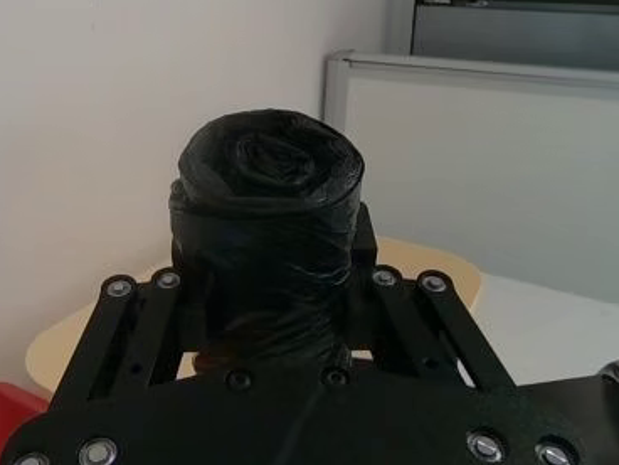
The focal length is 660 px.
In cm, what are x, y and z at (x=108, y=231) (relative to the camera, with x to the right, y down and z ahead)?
(-17.5, -0.1, 56.5)

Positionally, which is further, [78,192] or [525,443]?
[78,192]

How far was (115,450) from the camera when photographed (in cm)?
10.5

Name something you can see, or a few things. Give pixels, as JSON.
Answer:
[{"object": "bag", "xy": [268, 209]}]

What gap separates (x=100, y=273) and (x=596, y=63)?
815 millimetres

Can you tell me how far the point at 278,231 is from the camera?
151 millimetres

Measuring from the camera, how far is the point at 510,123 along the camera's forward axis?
0.862 m

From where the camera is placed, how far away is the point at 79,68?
1.534ft

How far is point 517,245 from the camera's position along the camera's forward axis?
90.7cm

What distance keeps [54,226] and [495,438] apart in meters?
0.454

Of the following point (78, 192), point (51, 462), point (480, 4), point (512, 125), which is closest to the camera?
point (51, 462)

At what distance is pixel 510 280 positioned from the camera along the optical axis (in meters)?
0.907

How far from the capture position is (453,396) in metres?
0.116

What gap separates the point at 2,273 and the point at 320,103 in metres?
0.548

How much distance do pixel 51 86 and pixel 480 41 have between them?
79.2 centimetres

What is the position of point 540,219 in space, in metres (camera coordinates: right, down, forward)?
(0.297, -0.018, 0.886)

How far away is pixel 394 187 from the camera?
942 millimetres
